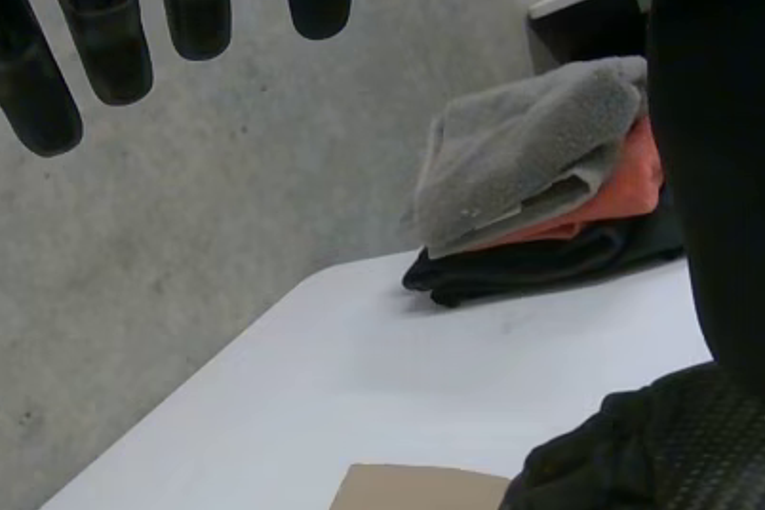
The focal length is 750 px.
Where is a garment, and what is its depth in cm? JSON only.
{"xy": [535, 143], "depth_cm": 56.7}
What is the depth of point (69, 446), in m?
0.724
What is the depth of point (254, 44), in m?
0.983
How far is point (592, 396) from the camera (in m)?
0.474
